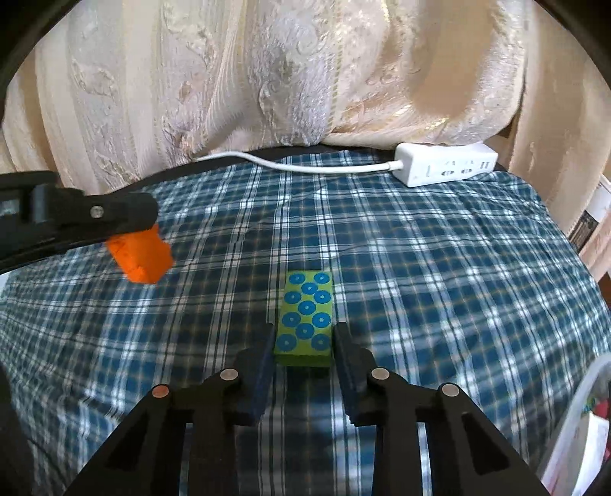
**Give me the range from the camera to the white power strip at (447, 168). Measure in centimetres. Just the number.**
22.8

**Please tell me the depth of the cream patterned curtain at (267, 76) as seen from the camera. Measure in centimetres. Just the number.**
18.3

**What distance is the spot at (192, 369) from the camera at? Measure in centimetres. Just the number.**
12.5

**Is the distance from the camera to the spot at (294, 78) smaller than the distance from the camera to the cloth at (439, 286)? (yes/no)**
no

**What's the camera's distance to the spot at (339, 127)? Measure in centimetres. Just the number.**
25.9

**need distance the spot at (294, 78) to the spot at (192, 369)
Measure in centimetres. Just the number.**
27.2

